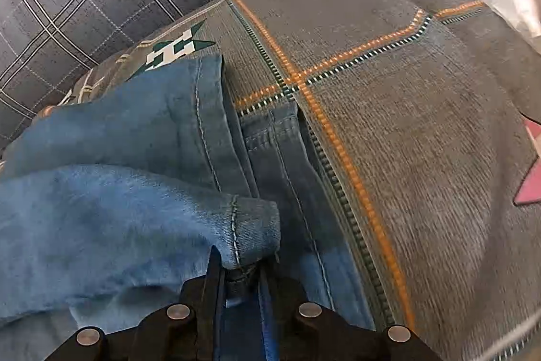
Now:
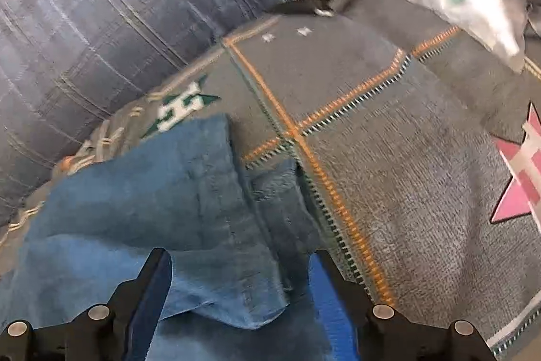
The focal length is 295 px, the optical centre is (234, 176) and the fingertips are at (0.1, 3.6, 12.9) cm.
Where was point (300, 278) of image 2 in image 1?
[299, 248]
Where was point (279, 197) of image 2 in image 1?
[276, 145]
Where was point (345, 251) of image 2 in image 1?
[350, 217]
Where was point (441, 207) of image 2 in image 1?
[462, 178]
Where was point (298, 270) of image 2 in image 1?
[295, 238]
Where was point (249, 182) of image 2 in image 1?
[241, 128]
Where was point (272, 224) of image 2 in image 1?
[266, 178]
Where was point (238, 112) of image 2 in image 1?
[234, 57]
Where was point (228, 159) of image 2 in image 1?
[218, 100]
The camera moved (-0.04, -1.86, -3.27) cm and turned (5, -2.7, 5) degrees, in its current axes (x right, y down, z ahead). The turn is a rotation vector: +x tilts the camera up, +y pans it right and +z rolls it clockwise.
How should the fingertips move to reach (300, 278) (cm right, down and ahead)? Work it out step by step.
In image 1: (299, 248)
Lens distortion: too large to triangulate
Depth by eye: about 16.2 cm
Right of the camera: about 3.9 cm
Down from the camera: about 5.9 cm
From the fingertips = (right, down, depth) - fingertips = (3.9, 5.9, 16.2) - (0.1, 3.6, 12.9) = (3.8, 2.3, 3.3) cm
If I closed now, would that point be between the fingertips? no
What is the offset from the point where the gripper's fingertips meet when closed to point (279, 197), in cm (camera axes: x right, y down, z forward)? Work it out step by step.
In image 1: (276, 145)
Lens distortion: small
With the camera's turn undone = (276, 145) rotated by (-5, 2.7, -5) degrees = (288, 167)
Shift in y = 167 - 197 = -30 px
Pixels from centre = 167 - 176 = -9 px
Depth = (focal length * move down - pixels from centre * move ahead) / shift = (295 * (-1.86) - (-9) * (-3.27)) / (-30) = (-548.7 - 29.43) / (-30) = -578.13 / (-30) = 19.3 cm
Right of the camera = (x - centre x) * depth / focal length = (279 - 234) * 19.3 / 295 = 2.9 cm
Down from the camera = (y - centre y) * depth / focal length = (197 - 176) * 19.3 / 295 = 1.4 cm
From the fingertips = (right, down, depth) - fingertips = (2.9, 1.4, 19.3) - (0.1, 3.6, 12.9) = (2.8, -2.2, 6.4) cm
If I closed now, would that point be between the fingertips? no
